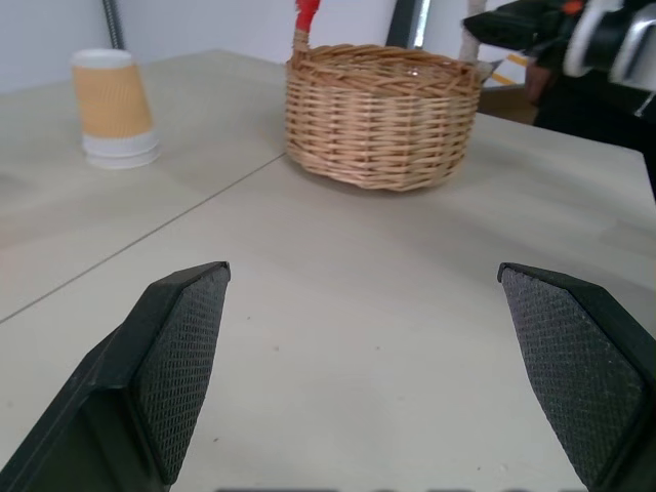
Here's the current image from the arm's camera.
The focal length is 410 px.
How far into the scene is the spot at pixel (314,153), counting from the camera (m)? 0.379 meters
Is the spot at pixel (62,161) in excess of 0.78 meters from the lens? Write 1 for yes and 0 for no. 0
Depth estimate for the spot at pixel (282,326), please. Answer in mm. 248 millimeters
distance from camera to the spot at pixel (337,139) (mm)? 360 millimeters
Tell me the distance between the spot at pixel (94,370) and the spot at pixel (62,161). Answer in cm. 43.1 centimeters
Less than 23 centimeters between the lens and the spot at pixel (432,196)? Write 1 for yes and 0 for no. 0
